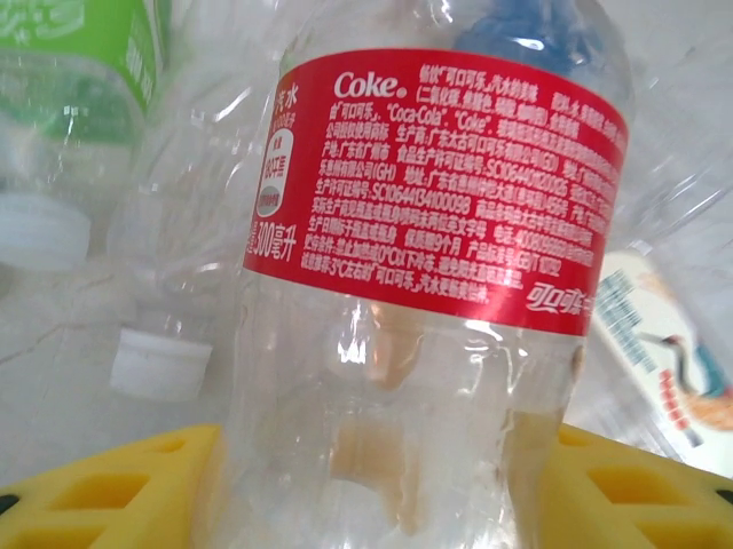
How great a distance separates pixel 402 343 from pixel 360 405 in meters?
0.010

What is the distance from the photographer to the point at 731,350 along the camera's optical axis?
0.210m

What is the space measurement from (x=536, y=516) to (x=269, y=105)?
0.141m

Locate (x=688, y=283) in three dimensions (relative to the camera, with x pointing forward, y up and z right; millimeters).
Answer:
(218, -3, 161)

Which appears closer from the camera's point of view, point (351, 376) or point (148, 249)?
point (351, 376)

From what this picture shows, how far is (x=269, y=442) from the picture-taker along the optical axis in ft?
0.213

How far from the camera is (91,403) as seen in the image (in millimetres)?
171

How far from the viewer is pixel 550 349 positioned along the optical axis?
61 mm

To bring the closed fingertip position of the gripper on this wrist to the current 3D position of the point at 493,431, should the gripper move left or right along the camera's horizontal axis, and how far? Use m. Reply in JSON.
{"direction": "right", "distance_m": 0.017}

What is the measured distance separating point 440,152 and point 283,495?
5.1 centimetres

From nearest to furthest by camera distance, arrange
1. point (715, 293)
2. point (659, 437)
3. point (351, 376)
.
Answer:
point (351, 376) → point (659, 437) → point (715, 293)

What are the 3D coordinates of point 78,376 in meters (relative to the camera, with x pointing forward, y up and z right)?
(0.173, -0.039, -0.110)

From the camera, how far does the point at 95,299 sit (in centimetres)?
18.2

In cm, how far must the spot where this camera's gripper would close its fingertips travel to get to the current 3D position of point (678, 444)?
10.7

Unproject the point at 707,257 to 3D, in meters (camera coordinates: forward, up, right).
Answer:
(0.223, 0.009, 0.174)

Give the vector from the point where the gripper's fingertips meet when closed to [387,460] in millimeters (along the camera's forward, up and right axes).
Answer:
(-34, 11, 3)

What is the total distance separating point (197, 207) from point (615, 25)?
0.260m

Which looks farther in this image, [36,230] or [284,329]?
[36,230]

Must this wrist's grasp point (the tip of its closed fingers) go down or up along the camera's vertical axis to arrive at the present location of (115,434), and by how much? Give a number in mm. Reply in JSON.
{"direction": "down", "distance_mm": 25}

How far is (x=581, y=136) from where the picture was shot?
0.198ft

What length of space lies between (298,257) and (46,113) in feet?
0.459

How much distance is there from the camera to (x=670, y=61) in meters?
0.258

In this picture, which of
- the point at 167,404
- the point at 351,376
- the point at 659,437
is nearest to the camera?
the point at 351,376

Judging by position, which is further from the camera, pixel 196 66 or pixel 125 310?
pixel 125 310

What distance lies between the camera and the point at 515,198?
0.057 m

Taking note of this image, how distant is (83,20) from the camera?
15.3 centimetres
